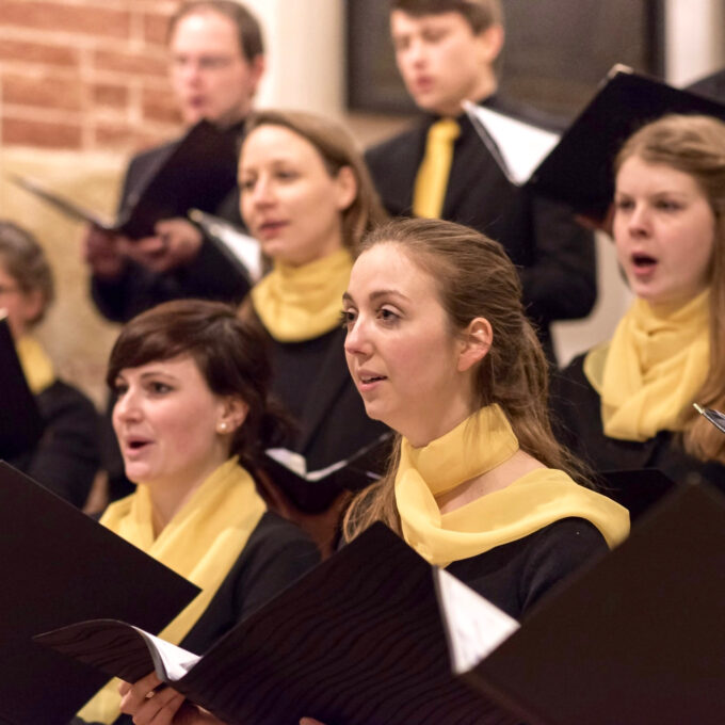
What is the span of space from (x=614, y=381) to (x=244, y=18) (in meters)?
2.51

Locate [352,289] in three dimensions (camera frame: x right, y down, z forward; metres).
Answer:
(-0.01, -0.10, 3.61)

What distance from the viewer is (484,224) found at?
545 cm

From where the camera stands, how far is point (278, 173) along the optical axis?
5512 mm

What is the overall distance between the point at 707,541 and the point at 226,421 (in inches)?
97.8

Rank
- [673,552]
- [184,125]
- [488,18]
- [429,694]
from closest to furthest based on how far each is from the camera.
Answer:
1. [673,552]
2. [429,694]
3. [488,18]
4. [184,125]

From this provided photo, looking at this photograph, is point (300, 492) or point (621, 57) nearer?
point (300, 492)

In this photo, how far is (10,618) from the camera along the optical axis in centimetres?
358

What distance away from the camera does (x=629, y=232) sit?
4.52m

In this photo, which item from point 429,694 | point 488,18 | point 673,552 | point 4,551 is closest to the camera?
point 673,552

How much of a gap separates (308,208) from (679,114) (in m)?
1.01

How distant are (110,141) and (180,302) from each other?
3005mm

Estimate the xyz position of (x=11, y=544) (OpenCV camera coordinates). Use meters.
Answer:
(-0.46, 0.24, 3.50)

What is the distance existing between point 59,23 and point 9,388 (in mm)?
2926

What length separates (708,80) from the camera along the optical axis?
547cm

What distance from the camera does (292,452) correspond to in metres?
4.95

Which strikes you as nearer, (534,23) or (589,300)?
(589,300)

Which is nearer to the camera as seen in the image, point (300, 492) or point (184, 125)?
point (300, 492)

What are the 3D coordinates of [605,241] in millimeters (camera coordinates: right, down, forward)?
(775, -387, 8562)

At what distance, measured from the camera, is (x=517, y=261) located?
210 inches

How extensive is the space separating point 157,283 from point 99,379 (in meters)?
1.41

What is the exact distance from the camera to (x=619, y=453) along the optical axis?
4.39 metres

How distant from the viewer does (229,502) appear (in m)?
4.56
